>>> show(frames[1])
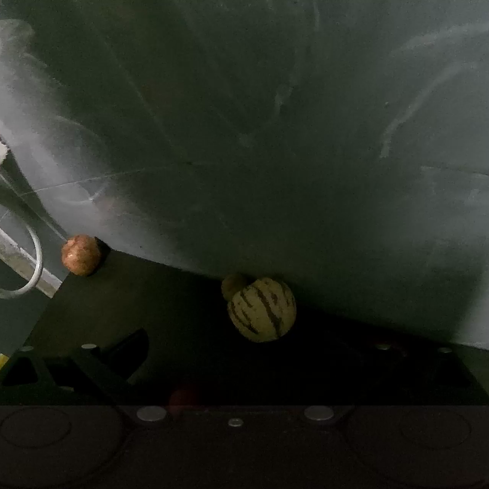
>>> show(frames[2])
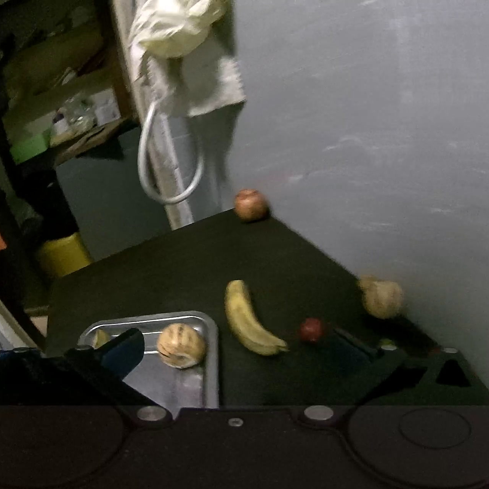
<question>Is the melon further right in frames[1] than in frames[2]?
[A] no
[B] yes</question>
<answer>B</answer>
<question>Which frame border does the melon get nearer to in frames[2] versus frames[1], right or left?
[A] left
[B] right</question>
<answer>A</answer>
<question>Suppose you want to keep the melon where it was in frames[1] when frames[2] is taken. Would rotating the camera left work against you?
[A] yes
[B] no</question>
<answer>B</answer>
